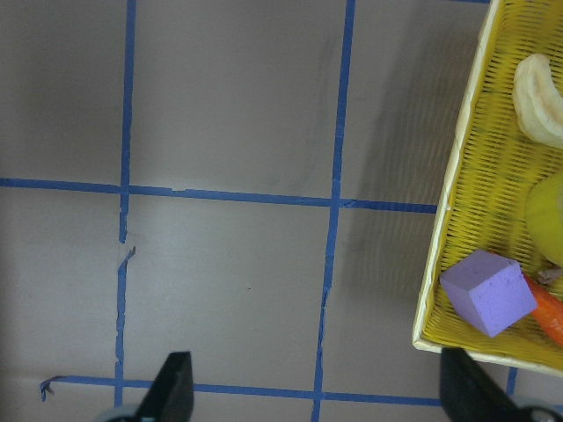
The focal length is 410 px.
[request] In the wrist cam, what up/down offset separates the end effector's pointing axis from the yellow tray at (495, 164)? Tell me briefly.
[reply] Estimate: 80 mm up.
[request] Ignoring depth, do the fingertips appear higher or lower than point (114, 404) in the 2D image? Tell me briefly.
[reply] The fingertips are higher in the 2D image.
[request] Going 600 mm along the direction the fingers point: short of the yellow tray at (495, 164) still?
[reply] no
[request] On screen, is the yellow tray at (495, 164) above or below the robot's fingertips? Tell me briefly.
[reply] In the image, the yellow tray at (495, 164) is above the robot's fingertips.
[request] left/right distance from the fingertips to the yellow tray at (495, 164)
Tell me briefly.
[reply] Around 228 mm right.
